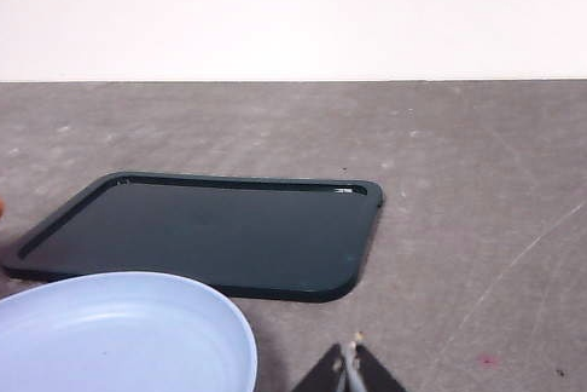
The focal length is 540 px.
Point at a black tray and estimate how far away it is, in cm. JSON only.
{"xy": [259, 238], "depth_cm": 41.1}
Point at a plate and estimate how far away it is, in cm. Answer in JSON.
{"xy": [114, 365], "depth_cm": 31.2}
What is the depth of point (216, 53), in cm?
79.2
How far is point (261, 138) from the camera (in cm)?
60.2
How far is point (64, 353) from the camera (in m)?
0.321
